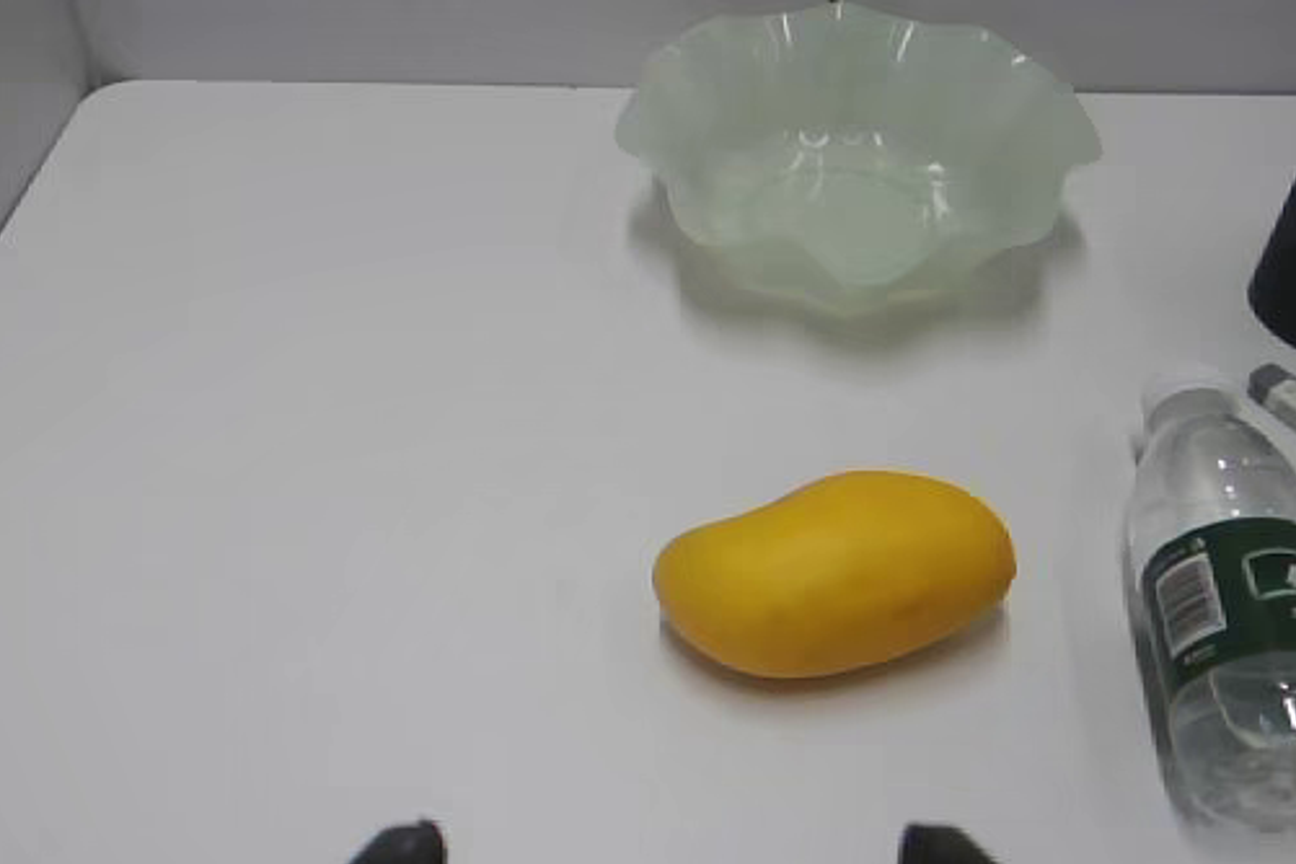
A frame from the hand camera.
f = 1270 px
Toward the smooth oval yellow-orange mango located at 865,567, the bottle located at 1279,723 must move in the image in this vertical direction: up.
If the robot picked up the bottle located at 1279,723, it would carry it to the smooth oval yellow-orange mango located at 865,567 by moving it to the left in the frame.
